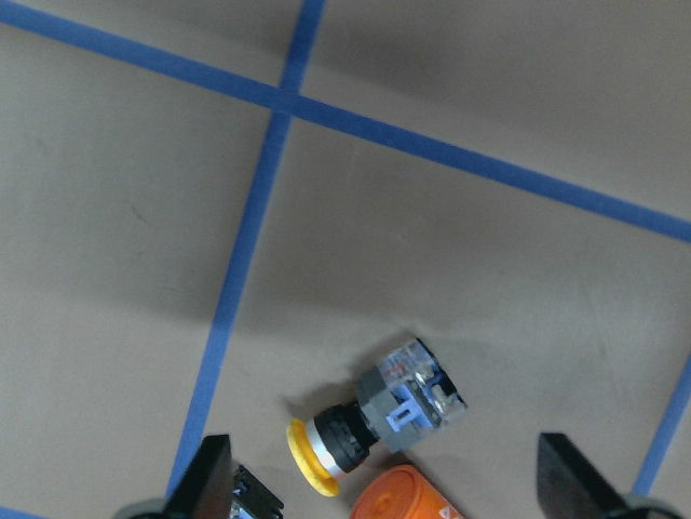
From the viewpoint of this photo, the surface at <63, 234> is 23.4 centimeters away.
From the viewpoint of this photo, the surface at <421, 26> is 22.6 centimeters away.
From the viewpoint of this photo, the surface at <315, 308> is 24.4 centimeters away.
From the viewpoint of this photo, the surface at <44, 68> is 22.2 centimeters away.
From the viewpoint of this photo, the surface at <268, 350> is 24.6 centimeters away.
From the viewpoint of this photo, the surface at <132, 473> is 25.2 centimeters away.
